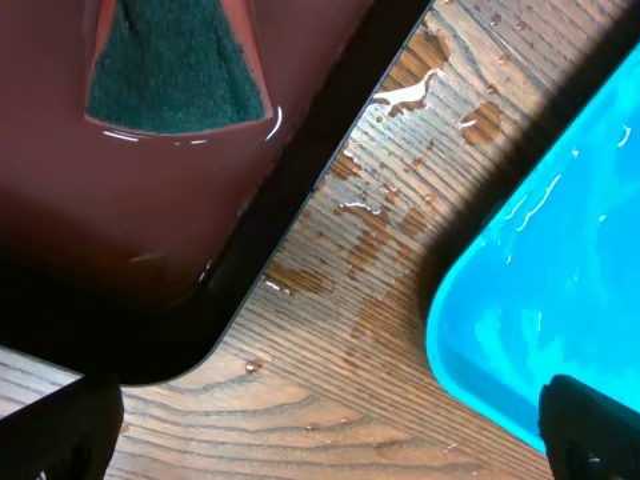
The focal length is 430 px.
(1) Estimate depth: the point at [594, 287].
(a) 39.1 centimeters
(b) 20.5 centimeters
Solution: (b)
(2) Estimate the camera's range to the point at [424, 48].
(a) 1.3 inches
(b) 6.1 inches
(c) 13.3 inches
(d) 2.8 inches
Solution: (b)
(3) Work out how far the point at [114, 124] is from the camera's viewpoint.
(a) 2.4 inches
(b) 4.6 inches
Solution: (b)
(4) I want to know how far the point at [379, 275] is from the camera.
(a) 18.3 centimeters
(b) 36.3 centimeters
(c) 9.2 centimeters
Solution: (a)
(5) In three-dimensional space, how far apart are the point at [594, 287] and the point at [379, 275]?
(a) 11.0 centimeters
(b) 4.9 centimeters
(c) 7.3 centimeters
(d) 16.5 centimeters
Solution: (a)
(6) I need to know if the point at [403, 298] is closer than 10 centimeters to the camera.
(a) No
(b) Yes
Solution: (a)
